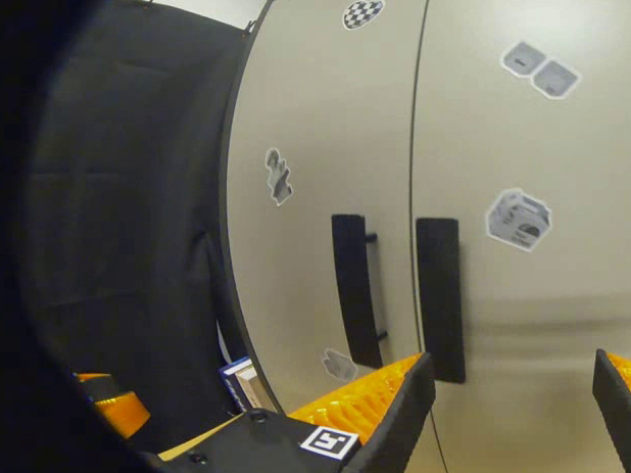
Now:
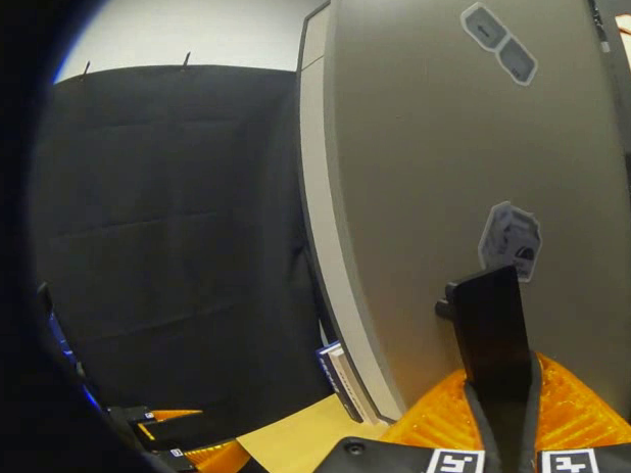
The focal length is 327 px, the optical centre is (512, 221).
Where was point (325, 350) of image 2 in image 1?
[230, 370]
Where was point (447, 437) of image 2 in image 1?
on the gripper
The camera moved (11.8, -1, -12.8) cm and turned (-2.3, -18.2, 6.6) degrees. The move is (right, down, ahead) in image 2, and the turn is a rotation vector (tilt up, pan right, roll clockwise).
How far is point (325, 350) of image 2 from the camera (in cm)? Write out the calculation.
In image 1: (230, 370)
Lens distortion: too large to triangulate
Depth ≈ 61.5 cm
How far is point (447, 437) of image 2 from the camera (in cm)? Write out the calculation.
In image 1: it moves with the camera, so can't triangulate
Depth ≈ 7.5 cm
